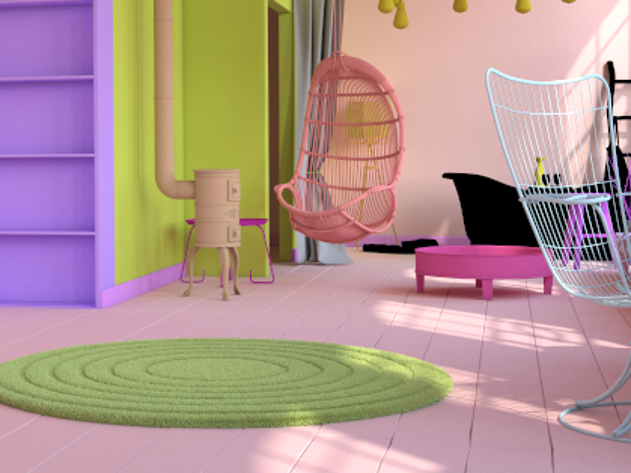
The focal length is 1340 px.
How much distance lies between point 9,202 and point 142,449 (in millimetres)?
4311

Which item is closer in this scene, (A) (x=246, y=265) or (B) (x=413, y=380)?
(B) (x=413, y=380)

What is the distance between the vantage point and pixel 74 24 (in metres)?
8.11

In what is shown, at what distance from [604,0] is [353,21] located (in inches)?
91.3

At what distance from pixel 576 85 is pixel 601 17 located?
66 centimetres

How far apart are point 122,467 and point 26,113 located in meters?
4.61

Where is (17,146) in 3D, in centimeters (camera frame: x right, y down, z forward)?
(-186, -56, 821)

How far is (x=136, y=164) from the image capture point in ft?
28.6

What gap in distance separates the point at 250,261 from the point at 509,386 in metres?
4.74

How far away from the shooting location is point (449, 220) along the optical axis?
13079mm

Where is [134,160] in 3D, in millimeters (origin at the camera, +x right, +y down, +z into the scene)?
(-1182, -498, 8695)

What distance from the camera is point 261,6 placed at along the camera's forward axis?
9.92 meters

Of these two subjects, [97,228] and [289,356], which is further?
[97,228]

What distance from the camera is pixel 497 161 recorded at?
42.6ft

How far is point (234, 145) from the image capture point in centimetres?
1001

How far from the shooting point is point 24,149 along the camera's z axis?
8199 mm

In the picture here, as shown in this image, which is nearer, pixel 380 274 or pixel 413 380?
pixel 413 380

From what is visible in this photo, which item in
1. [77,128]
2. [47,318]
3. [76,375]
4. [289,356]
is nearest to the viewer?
[76,375]

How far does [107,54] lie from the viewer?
8.06m

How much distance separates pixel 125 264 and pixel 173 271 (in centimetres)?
123

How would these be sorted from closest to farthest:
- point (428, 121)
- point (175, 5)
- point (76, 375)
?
point (76, 375) < point (175, 5) < point (428, 121)

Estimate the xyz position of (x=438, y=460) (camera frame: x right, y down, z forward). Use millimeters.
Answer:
(369, 679, 4187)

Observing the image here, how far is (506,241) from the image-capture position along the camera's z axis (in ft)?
38.6
